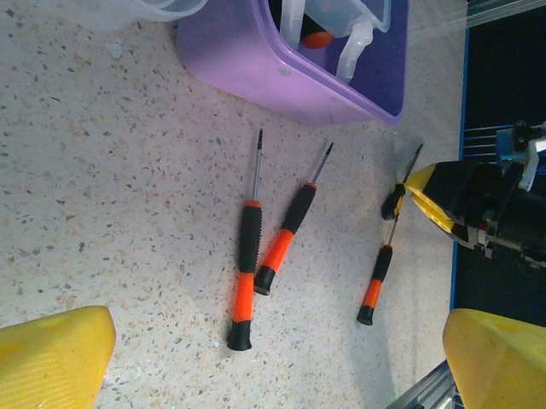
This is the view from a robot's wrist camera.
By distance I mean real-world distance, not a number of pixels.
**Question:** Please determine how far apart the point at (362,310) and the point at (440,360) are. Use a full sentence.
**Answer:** The vector from the point at (362,310) to the point at (440,360) has a length of 34.9cm.

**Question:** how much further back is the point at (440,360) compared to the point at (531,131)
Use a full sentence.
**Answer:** The range offset of the point at (440,360) beyond the point at (531,131) is 25.0cm.

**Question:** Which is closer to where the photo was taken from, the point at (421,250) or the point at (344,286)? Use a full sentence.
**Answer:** Between the point at (421,250) and the point at (344,286), the one more in the foreground is the point at (344,286).

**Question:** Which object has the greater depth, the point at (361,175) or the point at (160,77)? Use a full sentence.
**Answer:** Of the point at (361,175) and the point at (160,77), the one sitting further away is the point at (361,175).

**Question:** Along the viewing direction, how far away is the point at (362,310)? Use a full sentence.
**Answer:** The distance from the camera to the point at (362,310) is 34.4cm.

